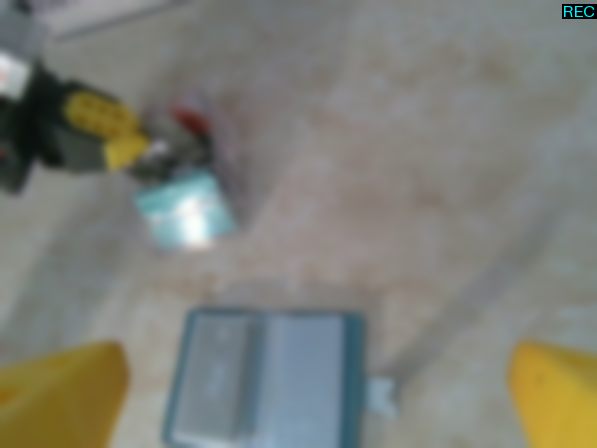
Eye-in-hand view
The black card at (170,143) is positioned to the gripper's left.
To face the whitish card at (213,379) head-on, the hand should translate 8 cm left and 17 cm down.
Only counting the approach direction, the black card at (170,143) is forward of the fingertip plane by 26 cm.
